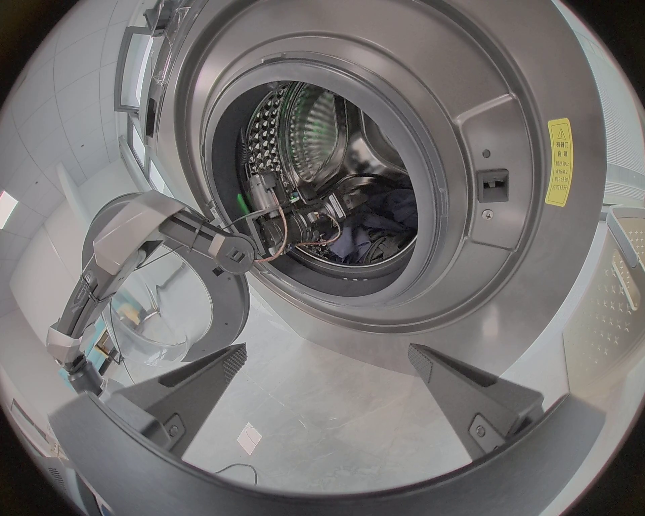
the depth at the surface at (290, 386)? 0.483 meters.
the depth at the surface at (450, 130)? 0.074 meters.
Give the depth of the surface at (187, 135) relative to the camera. 0.181 meters.
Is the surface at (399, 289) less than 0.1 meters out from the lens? No.
